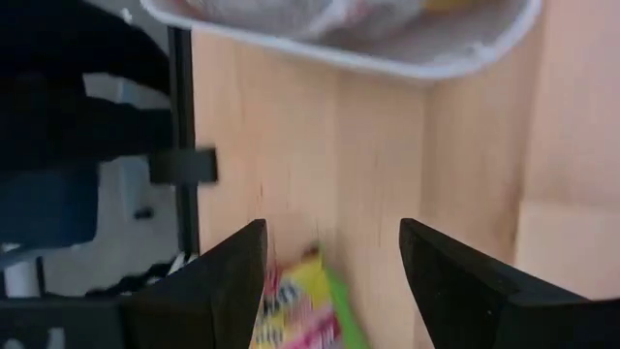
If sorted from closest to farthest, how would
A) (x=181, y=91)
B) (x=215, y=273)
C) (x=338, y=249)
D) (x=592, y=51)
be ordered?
1. (x=215, y=273)
2. (x=592, y=51)
3. (x=338, y=249)
4. (x=181, y=91)

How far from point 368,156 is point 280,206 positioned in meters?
0.06

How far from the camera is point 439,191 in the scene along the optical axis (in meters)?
0.17

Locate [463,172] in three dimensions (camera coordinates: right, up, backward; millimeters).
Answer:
(80, 3, -160)

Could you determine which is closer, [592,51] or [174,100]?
[592,51]

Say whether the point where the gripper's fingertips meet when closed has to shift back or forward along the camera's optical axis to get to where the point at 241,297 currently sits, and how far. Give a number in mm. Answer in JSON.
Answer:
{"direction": "back", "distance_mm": 32}

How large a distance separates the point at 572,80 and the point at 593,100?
1.2cm

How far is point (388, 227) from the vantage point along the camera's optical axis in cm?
17.7

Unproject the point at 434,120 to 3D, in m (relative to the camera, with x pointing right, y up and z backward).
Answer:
(0.066, 0.029, -0.162)

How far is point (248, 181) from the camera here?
0.20 meters

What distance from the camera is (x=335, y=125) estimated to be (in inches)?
7.06

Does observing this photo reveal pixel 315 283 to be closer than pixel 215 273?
No

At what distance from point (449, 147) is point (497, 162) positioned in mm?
24

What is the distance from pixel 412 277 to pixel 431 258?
0.60 inches

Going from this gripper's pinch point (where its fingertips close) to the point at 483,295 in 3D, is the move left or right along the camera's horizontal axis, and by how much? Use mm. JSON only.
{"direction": "right", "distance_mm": 25}

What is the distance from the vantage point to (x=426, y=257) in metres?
0.09

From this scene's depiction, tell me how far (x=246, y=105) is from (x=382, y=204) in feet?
0.34

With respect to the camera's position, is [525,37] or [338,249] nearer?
[525,37]

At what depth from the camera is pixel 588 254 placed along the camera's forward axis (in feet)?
0.48

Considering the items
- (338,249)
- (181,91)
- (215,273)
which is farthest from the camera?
(181,91)

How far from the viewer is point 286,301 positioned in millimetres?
172

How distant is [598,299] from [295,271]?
146 millimetres

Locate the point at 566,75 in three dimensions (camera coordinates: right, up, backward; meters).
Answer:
(0.117, 0.046, -0.141)

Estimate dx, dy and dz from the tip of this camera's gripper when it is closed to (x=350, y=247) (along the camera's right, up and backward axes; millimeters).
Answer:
(15, -23, -77)

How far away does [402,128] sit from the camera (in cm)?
16.8

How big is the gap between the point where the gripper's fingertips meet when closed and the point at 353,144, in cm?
7.9

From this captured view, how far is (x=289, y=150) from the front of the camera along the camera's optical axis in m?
0.19
